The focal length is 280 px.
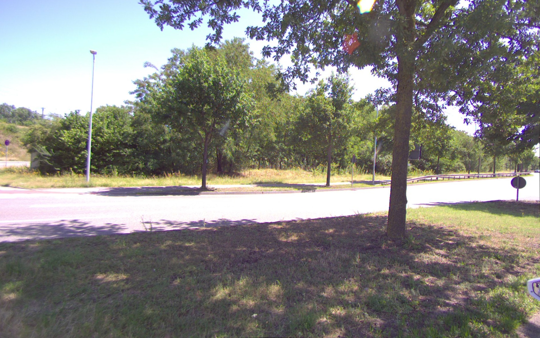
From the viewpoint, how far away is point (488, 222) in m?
7.93

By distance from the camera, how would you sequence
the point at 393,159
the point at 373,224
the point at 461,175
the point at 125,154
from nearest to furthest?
1. the point at 393,159
2. the point at 373,224
3. the point at 125,154
4. the point at 461,175

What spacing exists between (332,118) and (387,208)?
16410mm

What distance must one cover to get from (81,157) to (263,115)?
15.8 meters

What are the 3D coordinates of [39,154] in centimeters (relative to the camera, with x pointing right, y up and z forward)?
(-1895, 126, 2254)

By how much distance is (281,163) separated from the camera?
117 ft

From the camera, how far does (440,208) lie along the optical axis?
9.96 meters

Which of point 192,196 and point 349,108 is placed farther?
point 192,196

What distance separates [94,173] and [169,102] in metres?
12.5

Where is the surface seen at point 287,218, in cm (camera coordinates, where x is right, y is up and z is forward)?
(44, -137, 826)

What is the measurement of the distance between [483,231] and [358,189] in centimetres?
1535

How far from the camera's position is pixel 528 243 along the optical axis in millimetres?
5482

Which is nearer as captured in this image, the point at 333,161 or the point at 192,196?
the point at 192,196

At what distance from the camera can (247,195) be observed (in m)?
15.4

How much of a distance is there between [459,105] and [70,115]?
27.4 meters

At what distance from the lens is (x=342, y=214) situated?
8247 mm

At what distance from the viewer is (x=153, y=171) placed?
2632cm

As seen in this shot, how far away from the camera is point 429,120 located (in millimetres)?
7786

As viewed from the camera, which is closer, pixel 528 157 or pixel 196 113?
pixel 196 113

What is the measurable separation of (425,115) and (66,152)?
25375 millimetres

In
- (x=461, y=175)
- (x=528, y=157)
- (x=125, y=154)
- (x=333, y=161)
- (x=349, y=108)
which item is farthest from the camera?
(x=528, y=157)

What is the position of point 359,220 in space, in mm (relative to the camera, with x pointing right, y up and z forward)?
(2291, -1256, 7268)

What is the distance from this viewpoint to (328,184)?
23272mm
